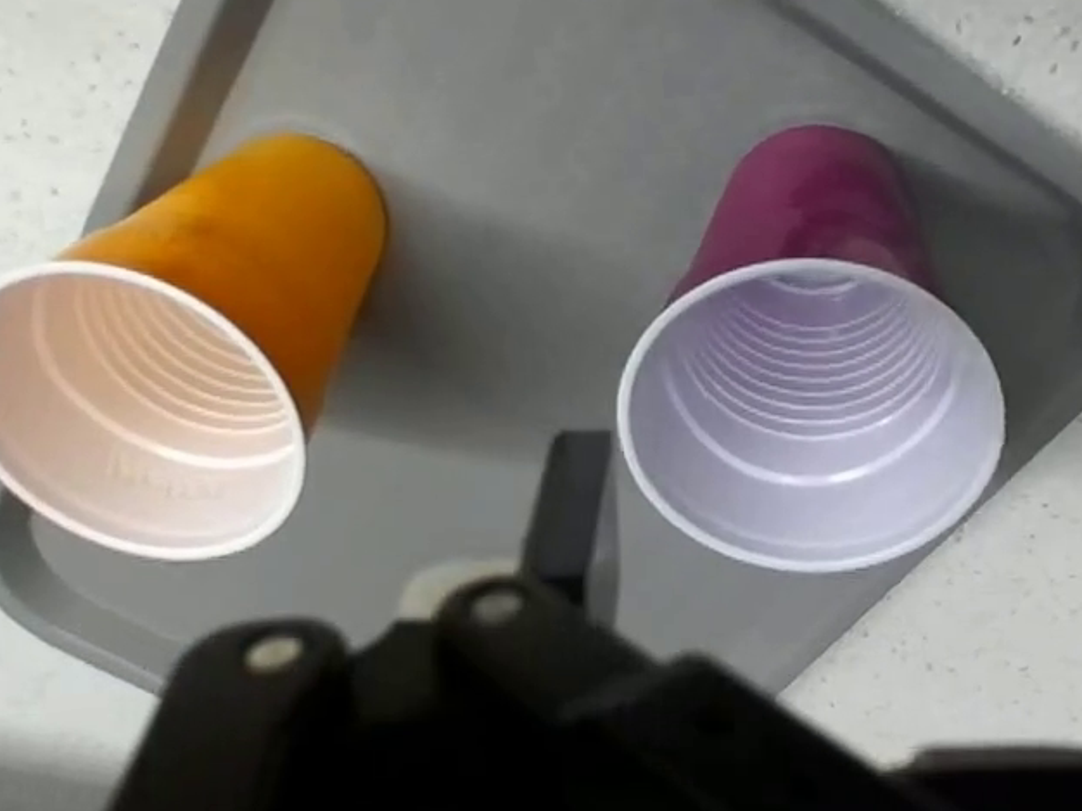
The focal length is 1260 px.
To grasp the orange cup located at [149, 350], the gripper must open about 114 millimeters.
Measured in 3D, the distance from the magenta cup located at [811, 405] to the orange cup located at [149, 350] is 196 millimeters.
